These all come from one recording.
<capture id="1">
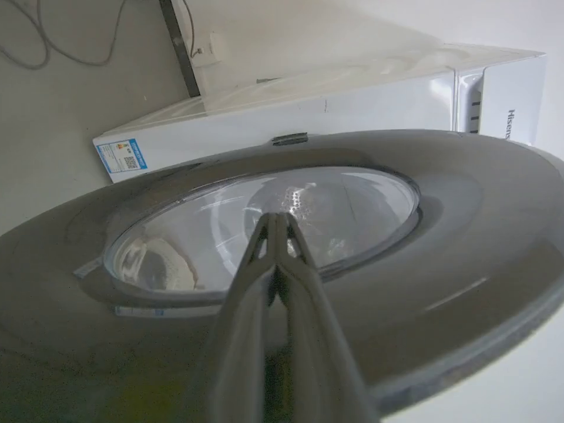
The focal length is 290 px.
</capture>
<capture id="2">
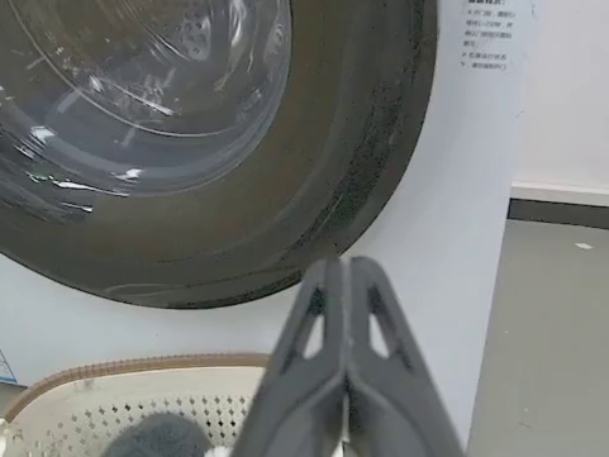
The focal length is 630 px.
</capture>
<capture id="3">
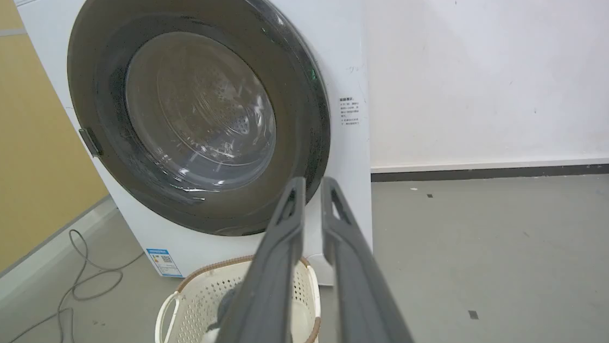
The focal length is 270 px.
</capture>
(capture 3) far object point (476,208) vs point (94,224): Point (94,224)
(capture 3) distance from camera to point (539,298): 56.9 cm
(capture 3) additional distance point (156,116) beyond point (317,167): 10.0 cm
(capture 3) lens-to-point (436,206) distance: 89.2 cm
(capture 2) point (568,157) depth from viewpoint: 93.2 cm
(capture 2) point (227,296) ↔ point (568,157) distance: 64.6 cm
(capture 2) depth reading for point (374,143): 40.2 cm
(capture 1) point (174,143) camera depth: 58.2 cm
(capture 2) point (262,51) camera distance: 45.7 cm
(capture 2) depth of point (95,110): 54.6 cm
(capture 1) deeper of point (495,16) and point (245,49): Point (245,49)
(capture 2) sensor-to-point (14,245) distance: 55.6 cm
